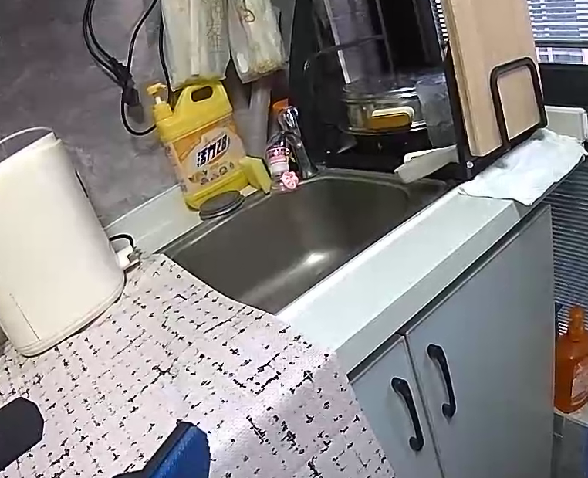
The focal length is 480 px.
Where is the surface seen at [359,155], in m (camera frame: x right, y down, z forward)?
(0.105, -0.139, 0.777)

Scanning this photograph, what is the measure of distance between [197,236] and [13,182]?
33.6 cm

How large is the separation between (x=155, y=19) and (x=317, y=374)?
736mm

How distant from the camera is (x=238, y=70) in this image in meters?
0.869

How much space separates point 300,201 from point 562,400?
0.654 metres

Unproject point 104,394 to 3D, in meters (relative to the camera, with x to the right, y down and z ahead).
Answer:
(-0.213, 0.160, 0.469)

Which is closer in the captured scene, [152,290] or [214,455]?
[214,455]

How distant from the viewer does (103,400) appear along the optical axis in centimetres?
46.2

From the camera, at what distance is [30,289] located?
0.565m

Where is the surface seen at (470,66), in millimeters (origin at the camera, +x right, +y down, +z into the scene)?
(207, -219, 531)

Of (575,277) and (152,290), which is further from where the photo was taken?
(575,277)

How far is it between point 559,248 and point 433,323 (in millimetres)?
480

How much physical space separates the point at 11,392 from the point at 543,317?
0.816m

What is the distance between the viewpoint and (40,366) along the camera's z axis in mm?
579

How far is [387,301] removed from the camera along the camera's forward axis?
0.448 m

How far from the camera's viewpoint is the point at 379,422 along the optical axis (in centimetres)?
48.9

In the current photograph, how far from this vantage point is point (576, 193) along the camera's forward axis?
0.737 m

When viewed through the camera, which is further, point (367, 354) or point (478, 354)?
point (478, 354)

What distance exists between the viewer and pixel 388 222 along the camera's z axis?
0.730 meters

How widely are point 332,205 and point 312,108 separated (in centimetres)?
17.6

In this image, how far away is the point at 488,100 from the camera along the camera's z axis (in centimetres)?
56.2

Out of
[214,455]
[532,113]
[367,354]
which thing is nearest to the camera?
[214,455]

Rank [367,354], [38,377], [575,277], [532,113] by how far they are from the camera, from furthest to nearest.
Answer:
[575,277] > [532,113] > [38,377] > [367,354]
